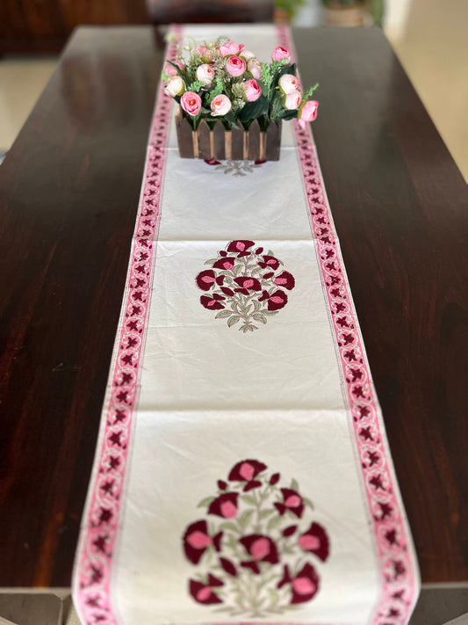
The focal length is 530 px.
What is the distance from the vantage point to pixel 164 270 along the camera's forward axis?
115cm

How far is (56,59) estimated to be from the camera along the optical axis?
379 cm

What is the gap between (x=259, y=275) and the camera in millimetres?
1119

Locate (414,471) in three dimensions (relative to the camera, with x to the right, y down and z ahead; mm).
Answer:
(285, 250, 833)

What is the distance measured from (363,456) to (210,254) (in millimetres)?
547

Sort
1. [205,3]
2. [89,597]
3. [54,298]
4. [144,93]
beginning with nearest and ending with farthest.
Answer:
[89,597] → [54,298] → [144,93] → [205,3]

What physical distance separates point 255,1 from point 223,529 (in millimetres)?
2125

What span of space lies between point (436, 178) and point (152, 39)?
49.5 inches

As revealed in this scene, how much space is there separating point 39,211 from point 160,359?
58 cm

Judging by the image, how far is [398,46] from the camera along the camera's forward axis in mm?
3893

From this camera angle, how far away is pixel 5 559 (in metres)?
0.76

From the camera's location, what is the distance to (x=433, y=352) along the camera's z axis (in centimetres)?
99

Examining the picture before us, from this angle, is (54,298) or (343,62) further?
(343,62)

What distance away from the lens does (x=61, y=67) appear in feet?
6.10

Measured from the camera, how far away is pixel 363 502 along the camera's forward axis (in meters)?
0.80

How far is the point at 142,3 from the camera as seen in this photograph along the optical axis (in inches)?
134

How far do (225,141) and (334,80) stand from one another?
2.04ft

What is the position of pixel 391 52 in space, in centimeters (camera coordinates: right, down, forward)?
(57, -94, 192)

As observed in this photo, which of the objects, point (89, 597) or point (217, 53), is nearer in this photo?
point (89, 597)

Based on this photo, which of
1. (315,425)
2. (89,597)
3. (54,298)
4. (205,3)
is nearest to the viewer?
(89,597)

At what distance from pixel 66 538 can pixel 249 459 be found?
295 millimetres

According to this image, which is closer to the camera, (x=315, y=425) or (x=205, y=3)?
(x=315, y=425)

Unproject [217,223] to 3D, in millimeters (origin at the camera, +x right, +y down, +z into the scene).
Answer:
(-39, -209, 1247)
